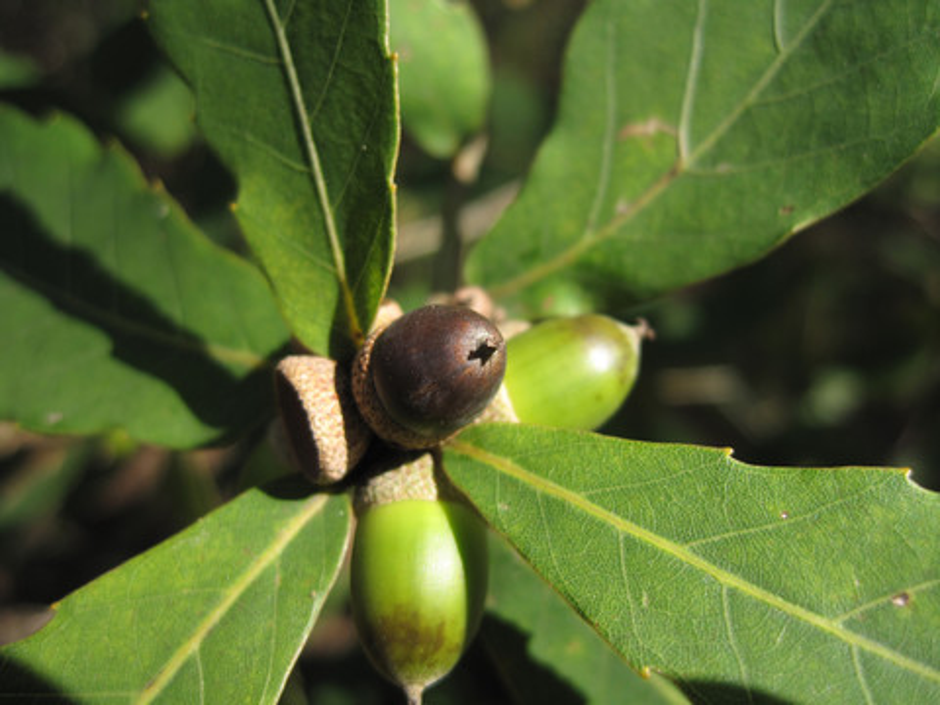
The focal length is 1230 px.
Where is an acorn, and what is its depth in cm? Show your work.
Location: (427, 375)
Endpoints: (365, 418), (496, 328)
Size in pixels = sqrt((496 - 365)^2 + (418 - 328)^2) = 159 px
Physical size: about 1.3 cm
Distance = focal length * physical size / size in pixels = 1230 * 1.3 / 159 = 10.1 cm
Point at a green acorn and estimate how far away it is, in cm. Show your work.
Location: (572, 371)
Endpoints: (510, 394), (649, 335)
Size in pixels = sqrt((649 - 510)^2 + (394 - 335)^2) = 151 px
Physical size: about 1.4 cm
Distance = focal length * physical size / size in pixels = 1230 * 1.4 / 151 = 11.4 cm
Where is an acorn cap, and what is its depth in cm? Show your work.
Location: (320, 418)
Endpoints: (298, 355), (341, 478)
Size in pixels = sqrt((341 - 298)^2 + (478 - 355)^2) = 130 px
Physical size: about 1.1 cm
Distance = focal length * physical size / size in pixels = 1230 * 1.1 / 130 = 10.4 cm
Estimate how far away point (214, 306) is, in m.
0.127
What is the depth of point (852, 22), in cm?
11.0
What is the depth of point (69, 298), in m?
0.127
